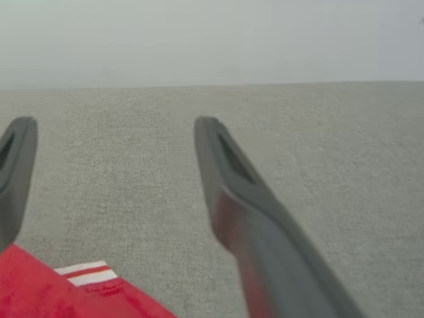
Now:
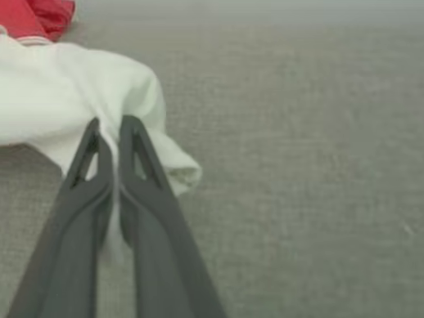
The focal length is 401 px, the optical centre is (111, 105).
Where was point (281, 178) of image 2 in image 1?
[240, 118]
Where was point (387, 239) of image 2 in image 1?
[285, 132]
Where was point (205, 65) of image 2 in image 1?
[205, 88]
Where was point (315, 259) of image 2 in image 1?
[254, 138]
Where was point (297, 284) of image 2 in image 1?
[246, 143]
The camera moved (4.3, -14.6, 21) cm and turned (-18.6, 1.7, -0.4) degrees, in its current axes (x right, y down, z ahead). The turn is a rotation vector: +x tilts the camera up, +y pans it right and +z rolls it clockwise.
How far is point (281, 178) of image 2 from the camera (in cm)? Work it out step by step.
Same point in image 1: (240, 118)
Lens distortion: small
Without the rotation = (240, 118) rotated by (18.6, -1.7, 0.4) degrees = (233, -14)
Shift in y = -14 - 178 = -192 px
Pixels from centre = -14 - 105 = -119 px
Depth = (focal length · move down - pixels from centre · move ahead) / shift = (401 · (-14.6) - (-119) · 21) / (-192) = (-5854.6 - (-2499)) / (-192) = -3355.6 / (-192) = 17.5 cm
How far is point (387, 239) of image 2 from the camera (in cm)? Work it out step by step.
Same point in image 1: (285, 132)
Lens distortion: too large to triangulate
Depth by eye ≈ 15.2 cm
